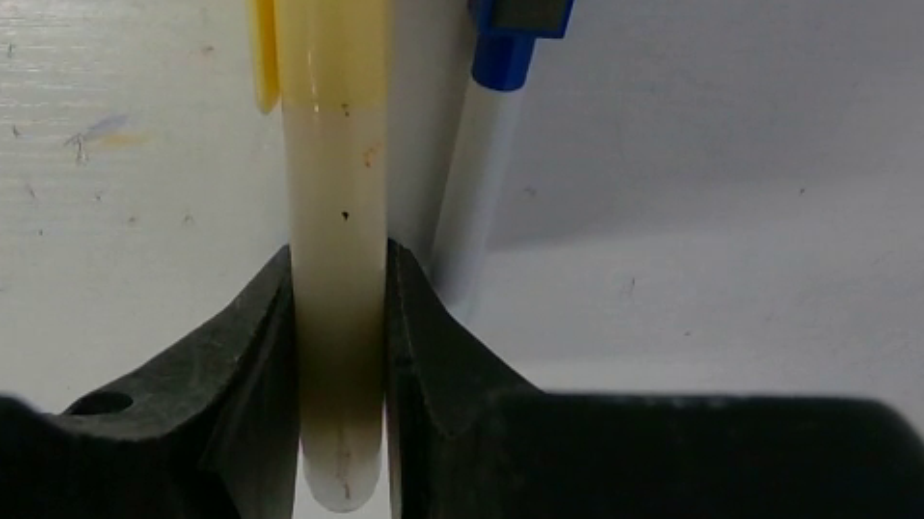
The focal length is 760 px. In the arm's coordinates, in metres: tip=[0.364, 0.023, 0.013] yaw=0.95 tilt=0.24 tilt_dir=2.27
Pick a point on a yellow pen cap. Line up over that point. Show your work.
Yellow pen cap: at (328, 2)
Going straight down, the gripper lands at: (344, 264)
Offset right in the image ≈ -0.001 m
Offset up in the image ≈ 0.063 m
Image right, in the arm's axes = (cos(yaw), sin(yaw)) = (cos(0.95), sin(0.95)) = (0.582, 0.813)
Image up, in the arm's axes = (-sin(yaw), cos(yaw)) = (-0.813, 0.582)
Move = offset right × image right + offset up × image up = -0.001 × (0.582, 0.813) + 0.063 × (-0.813, 0.582) = (-0.052, 0.036) m
Target = tip + move = (0.364, 0.023) + (-0.052, 0.036) = (0.312, 0.059) m
Length of the move = √((-0.052)² + 0.036²) = 0.063 m
Lined up before moving (within 0.02 m)? 0.063 ≥ 0.02, so no
